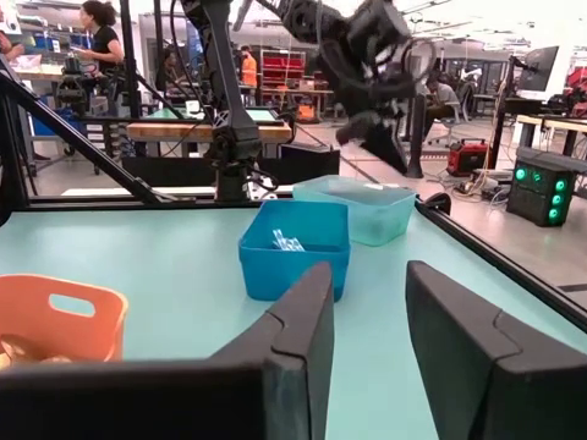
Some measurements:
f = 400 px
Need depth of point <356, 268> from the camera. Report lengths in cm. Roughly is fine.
Relative to the camera, point <356, 268> sits at a depth of 53 cm.
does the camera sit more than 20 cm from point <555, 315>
Yes
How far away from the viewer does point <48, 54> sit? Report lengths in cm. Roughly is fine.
From the lens, point <48, 54> is about 382 cm away.
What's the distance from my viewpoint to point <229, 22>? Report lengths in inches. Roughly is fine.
From the viewpoint of this photo, point <229, 22> is 29 in away.
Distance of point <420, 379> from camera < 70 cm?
Yes
